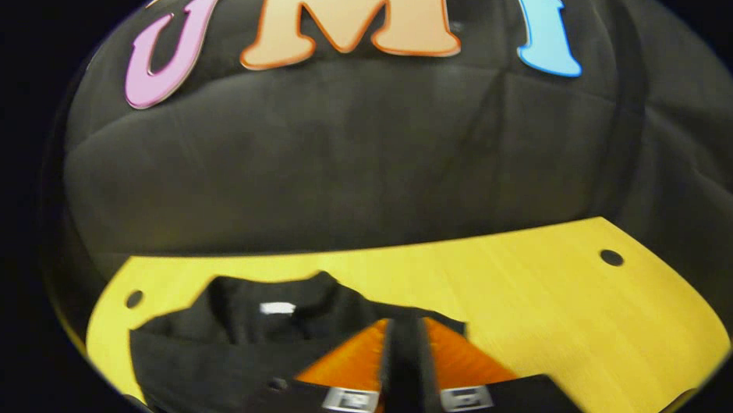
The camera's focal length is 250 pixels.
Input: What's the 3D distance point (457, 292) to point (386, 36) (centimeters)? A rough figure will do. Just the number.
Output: 41
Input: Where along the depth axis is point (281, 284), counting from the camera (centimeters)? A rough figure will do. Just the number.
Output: 31
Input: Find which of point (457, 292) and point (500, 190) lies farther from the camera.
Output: point (500, 190)
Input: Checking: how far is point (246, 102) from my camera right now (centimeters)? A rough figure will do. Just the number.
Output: 31
